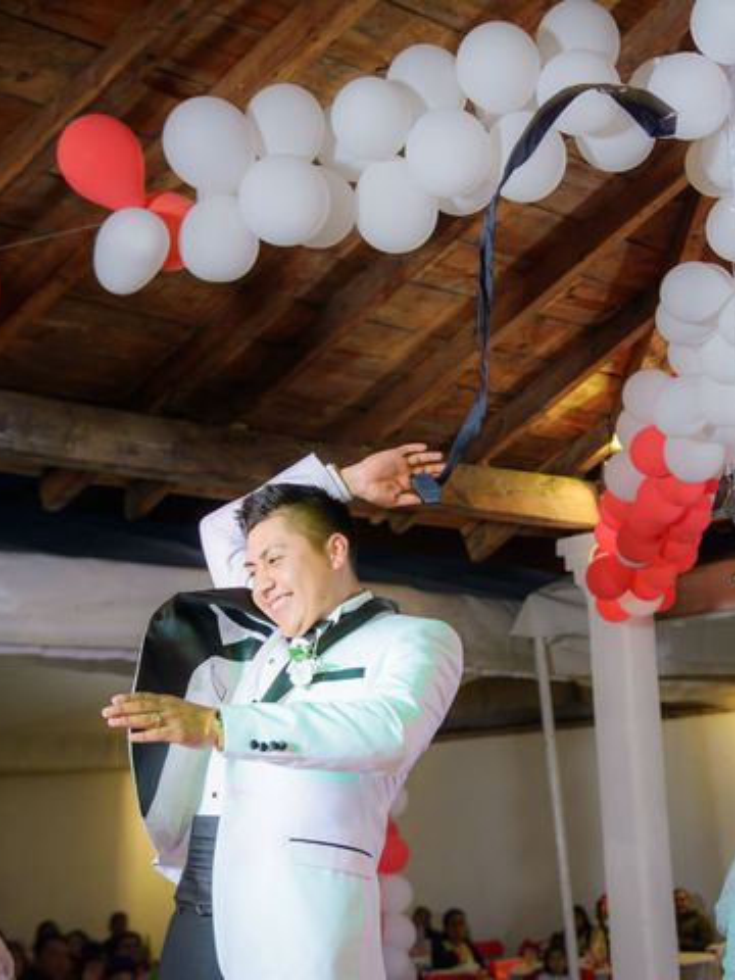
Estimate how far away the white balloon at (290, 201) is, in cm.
267.6
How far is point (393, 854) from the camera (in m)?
4.43
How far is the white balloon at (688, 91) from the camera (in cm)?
266.2
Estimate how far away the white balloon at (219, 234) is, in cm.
280.5
